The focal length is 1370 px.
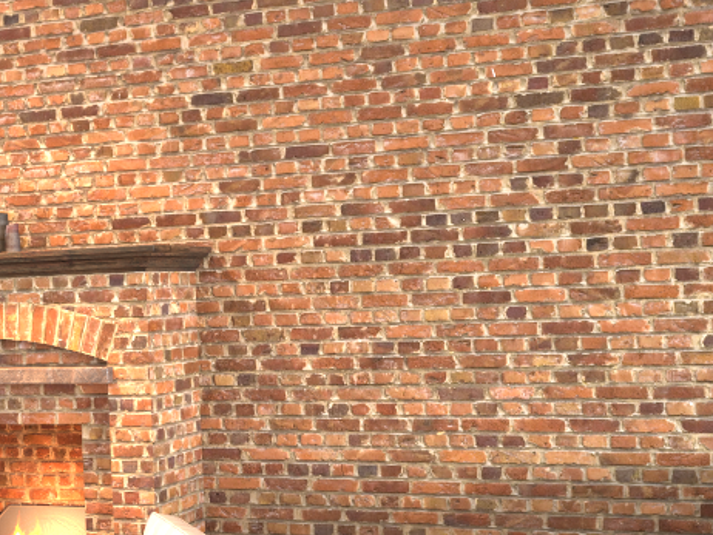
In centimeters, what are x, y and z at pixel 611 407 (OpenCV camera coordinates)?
(118, 66, 641)

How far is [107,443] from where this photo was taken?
22.3ft

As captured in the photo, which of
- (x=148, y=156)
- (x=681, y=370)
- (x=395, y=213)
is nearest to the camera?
(x=681, y=370)

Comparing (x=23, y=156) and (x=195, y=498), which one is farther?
(x=23, y=156)

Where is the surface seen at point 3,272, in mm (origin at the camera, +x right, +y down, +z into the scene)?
(-1788, 23, 6857)

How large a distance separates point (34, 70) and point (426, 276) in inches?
98.2

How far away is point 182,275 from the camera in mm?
6998

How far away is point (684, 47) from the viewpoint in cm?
632

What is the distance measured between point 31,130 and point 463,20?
246cm

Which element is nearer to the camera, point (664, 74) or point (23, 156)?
point (664, 74)

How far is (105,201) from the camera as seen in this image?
7.31m

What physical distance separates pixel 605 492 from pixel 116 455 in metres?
2.36

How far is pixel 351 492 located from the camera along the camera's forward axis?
6.84 meters

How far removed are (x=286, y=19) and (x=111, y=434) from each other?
2.26 metres

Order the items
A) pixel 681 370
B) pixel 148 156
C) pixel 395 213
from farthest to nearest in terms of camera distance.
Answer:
pixel 148 156 > pixel 395 213 > pixel 681 370

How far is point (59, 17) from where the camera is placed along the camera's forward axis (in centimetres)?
741

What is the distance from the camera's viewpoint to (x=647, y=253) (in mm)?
6367

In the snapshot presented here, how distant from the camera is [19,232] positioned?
24.6 feet

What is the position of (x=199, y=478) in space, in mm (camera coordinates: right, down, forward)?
(-820, 1106, 7078)

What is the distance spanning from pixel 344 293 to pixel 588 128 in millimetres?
1424

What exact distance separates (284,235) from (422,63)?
3.58 feet

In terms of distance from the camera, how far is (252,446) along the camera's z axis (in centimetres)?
702

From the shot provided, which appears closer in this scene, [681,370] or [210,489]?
[681,370]
